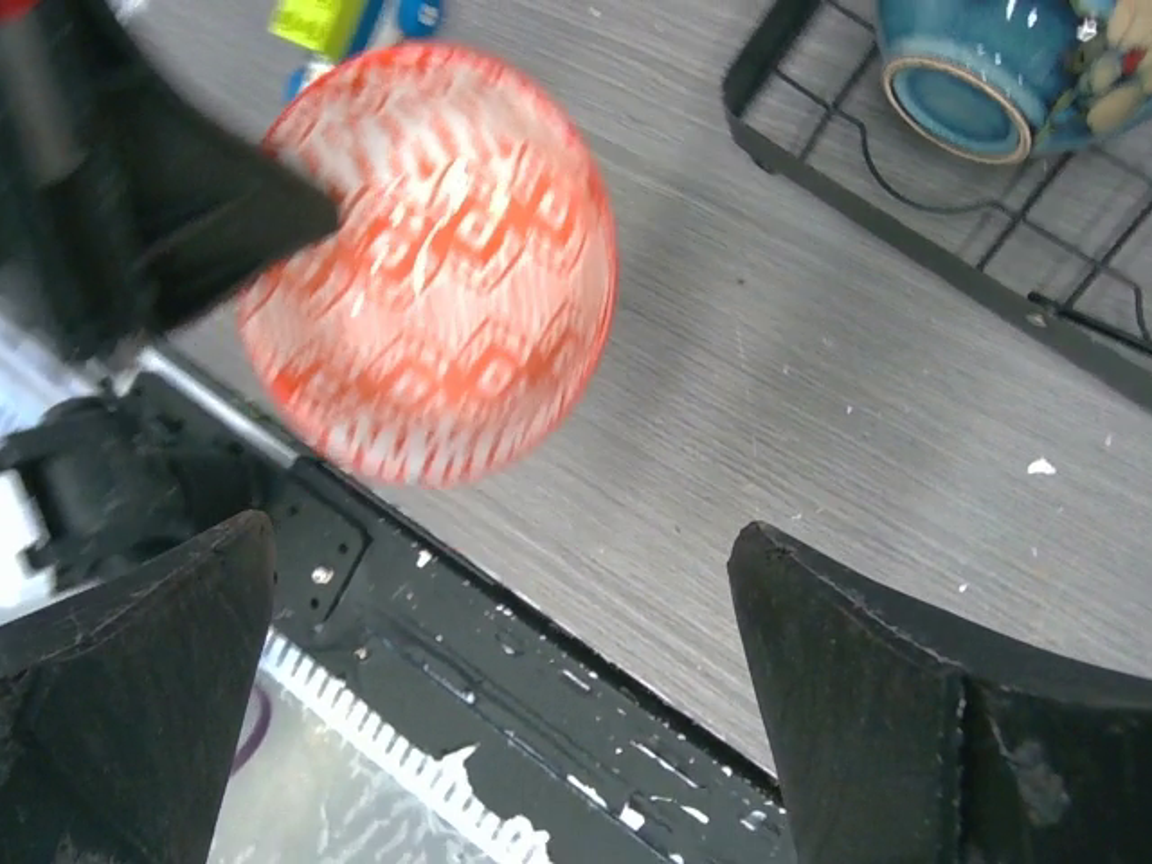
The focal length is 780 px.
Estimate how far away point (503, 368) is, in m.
0.217
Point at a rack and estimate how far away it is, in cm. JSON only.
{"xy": [1116, 243], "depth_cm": 30.7}
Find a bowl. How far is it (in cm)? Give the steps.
Position in the image: (427, 324)
Edge pixels: (398, 482), (468, 49)
Apparent span = sqrt((468 - 398)^2 + (482 - 49)^2) = 439 px
True span: about 12.0 cm
Depth = focal length * true span / apparent span = 780 * 12.0 / 439 = 21.3 cm
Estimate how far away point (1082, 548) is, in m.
0.335
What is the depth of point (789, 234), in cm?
37.2
